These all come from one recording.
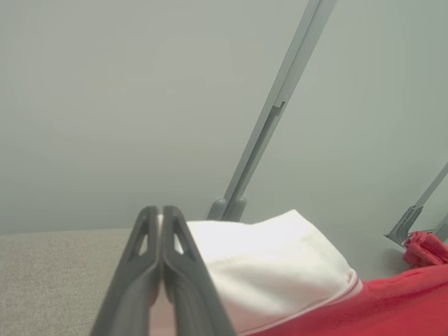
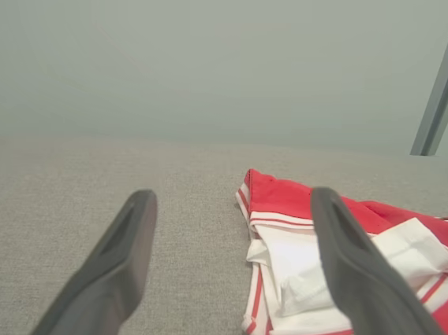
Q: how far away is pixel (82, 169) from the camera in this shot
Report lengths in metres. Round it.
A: 0.40 m.
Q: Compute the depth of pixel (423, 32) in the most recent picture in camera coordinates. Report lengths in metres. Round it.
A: 0.74 m.
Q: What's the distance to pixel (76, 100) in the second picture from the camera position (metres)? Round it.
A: 0.74 m.
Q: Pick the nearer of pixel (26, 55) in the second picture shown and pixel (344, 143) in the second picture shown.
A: Pixel (26, 55) in the second picture shown.
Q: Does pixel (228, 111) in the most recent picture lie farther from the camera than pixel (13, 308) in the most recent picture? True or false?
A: True.
